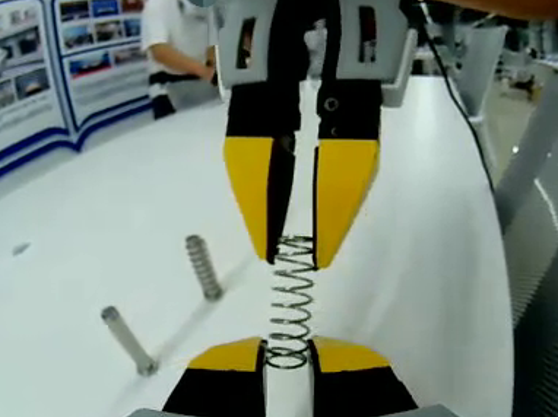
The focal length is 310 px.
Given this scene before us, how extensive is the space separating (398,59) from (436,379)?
0.172m

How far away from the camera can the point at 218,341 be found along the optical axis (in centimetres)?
20.3

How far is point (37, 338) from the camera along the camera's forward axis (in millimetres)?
205

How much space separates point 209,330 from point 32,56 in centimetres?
227.9

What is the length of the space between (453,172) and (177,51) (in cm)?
117.5

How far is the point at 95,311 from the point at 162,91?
1374 mm

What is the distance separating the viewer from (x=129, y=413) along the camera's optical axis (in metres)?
0.151

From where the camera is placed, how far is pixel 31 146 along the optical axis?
156.4 centimetres

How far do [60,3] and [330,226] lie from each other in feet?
8.316

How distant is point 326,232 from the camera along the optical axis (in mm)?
104

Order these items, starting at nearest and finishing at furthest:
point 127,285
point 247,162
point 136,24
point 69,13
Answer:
point 247,162 < point 127,285 < point 69,13 < point 136,24

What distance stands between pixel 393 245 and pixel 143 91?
260.3 cm

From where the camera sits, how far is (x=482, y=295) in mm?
192

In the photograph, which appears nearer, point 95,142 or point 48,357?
point 48,357

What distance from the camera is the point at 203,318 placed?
0.739ft

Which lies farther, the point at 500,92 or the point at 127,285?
the point at 500,92

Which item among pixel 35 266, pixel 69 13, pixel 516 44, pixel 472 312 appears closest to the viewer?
pixel 472 312

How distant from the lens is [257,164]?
0.109 m

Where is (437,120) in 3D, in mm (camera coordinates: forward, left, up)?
(611, -357, 195)

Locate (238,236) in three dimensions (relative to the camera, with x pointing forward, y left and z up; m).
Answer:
(0.323, 0.042, -0.030)

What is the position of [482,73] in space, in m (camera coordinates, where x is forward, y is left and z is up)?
(0.864, -0.740, 0.479)

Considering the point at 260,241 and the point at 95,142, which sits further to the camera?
the point at 95,142

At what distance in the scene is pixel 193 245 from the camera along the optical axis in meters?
0.218
